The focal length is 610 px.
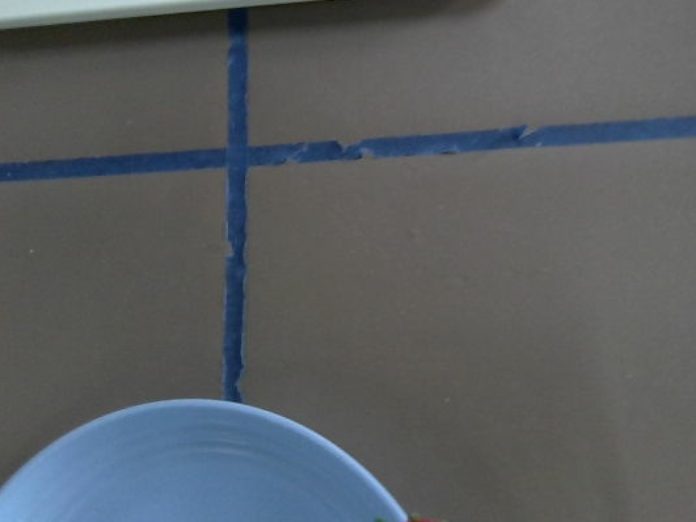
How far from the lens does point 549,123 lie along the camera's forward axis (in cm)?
26.7

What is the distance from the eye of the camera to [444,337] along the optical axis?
0.254 m

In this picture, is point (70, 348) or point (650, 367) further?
point (70, 348)

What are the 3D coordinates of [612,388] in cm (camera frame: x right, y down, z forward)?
(10.6, 5.1, 24.2)

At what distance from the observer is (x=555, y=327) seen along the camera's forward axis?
249 mm

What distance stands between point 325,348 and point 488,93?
0.136 m

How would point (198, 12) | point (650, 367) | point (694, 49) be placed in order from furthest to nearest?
point (198, 12) → point (694, 49) → point (650, 367)

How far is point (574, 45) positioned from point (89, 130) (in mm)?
234

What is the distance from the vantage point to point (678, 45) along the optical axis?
0.266 meters

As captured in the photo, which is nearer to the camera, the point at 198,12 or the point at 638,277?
the point at 638,277

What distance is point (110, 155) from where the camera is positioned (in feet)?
0.963

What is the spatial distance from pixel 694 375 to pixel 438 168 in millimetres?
135

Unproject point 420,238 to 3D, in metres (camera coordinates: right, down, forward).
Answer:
(0.032, -0.010, 0.265)

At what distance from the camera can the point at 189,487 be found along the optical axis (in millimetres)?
250

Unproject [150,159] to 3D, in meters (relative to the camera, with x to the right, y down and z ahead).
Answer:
(-0.094, -0.048, 0.290)

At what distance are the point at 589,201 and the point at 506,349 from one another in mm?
73

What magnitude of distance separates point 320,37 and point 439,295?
0.452 ft

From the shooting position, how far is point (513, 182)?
264 millimetres

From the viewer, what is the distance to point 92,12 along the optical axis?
0.988 ft

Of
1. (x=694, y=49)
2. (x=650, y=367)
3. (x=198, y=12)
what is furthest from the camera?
(x=198, y=12)

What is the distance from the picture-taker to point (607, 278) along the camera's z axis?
25.0 centimetres

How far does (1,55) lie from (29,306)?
0.438 feet

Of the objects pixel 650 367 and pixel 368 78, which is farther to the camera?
pixel 368 78
